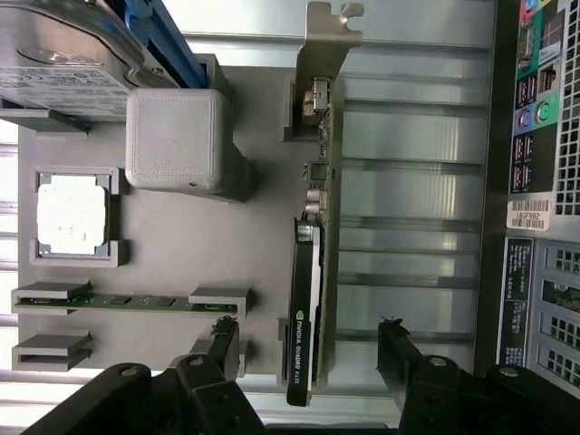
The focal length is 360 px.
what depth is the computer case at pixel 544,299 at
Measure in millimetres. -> 219 mm
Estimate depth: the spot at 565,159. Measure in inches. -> 7 in
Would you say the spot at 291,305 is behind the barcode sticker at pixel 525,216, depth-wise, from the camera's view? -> no
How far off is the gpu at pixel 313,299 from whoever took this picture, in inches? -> 7 in
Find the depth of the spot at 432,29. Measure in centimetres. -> 24 cm
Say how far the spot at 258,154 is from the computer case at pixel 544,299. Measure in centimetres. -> 20 cm
